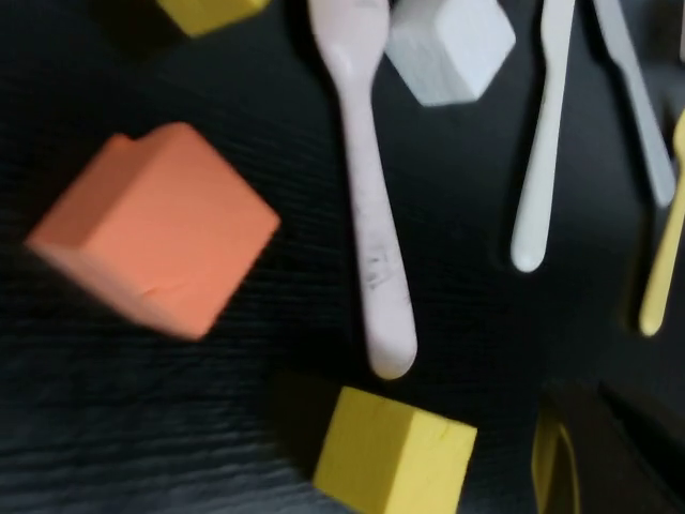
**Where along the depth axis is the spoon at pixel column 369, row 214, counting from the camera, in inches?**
Estimated at 8.7 in.

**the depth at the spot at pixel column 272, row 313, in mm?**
Looks like 212 mm.

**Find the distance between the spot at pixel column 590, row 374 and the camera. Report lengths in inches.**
About 14.2 in.

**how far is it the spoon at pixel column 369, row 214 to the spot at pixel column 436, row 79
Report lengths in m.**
approx 0.056 m

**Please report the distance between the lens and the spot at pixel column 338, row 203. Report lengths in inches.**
I'd estimate 9.0 in.

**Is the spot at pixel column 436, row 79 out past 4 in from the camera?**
Yes

